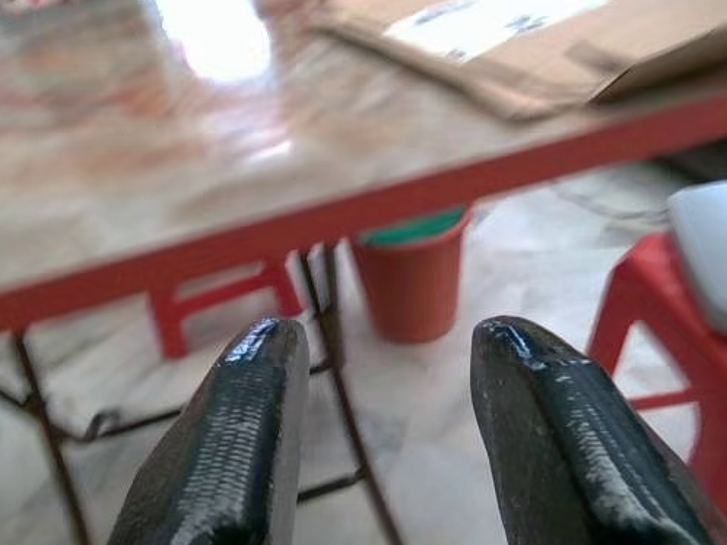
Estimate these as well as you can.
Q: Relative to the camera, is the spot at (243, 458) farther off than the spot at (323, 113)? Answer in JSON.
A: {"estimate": false}
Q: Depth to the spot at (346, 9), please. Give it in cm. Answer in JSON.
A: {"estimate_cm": 43.6}
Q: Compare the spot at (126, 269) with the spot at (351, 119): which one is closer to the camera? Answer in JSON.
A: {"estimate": "spot at (126, 269)"}
